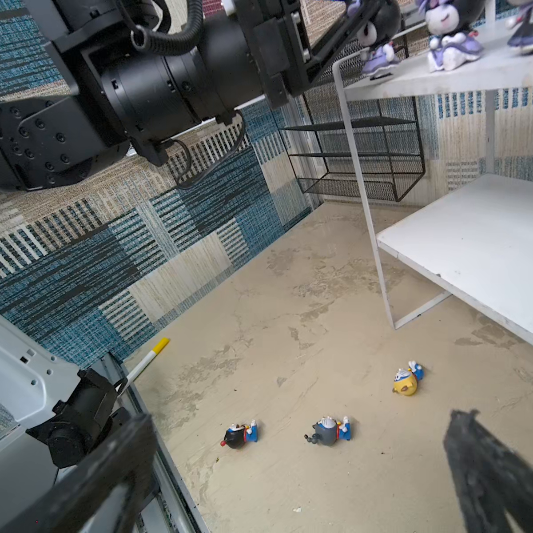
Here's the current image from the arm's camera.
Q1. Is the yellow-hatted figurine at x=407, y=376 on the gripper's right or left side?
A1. Right!

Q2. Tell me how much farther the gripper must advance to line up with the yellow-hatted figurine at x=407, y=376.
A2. Approx. 21.7 centimeters.

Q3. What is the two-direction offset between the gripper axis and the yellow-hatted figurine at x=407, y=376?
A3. Right by 13.9 centimeters / down by 20.5 centimeters.

